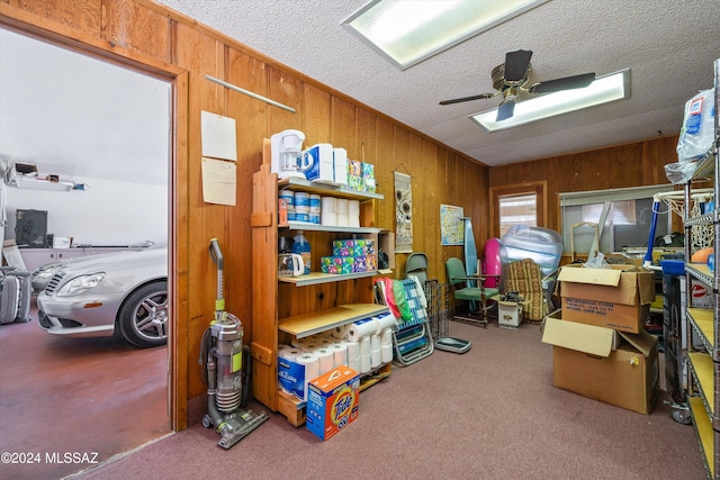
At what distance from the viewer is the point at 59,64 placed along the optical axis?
2236 millimetres

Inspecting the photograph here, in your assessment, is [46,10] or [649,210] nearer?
[46,10]

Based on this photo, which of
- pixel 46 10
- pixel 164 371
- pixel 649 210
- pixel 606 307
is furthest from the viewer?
pixel 649 210

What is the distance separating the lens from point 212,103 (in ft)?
6.27

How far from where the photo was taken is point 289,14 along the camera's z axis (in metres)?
1.75

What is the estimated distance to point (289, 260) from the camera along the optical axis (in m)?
1.94

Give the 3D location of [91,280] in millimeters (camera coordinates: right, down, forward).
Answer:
(-2491, 376, 2729)

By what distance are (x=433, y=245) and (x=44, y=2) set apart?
3794 mm

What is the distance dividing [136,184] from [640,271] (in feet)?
27.5

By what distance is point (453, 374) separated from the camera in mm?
2451

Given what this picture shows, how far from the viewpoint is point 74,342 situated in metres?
3.14

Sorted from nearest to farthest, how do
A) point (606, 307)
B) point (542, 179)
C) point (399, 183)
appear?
1. point (606, 307)
2. point (399, 183)
3. point (542, 179)

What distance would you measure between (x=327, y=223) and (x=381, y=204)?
122 centimetres

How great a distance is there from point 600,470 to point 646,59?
2.79m

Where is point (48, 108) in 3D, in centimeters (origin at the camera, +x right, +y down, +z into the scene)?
(-312, -132, 295)

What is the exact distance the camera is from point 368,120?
3.05 metres

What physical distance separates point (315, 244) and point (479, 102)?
2.16 metres

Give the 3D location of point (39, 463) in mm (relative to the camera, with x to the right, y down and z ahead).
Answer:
(-1609, 1126, 1478)

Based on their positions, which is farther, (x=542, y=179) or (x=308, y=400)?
(x=542, y=179)

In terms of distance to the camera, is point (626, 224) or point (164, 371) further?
point (626, 224)

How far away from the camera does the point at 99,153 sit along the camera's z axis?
14.5ft

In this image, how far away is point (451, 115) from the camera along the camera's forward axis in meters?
3.21

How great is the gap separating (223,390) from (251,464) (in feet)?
1.41
